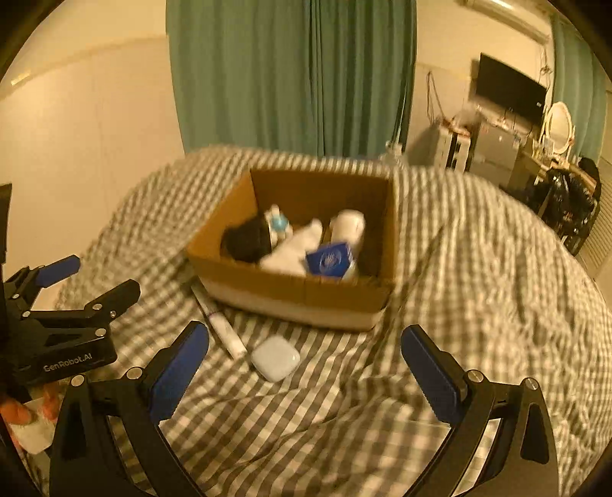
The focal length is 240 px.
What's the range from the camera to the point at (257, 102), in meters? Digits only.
1.20
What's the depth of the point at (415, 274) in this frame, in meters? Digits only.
0.31
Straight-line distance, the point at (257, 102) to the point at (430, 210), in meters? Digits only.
1.31
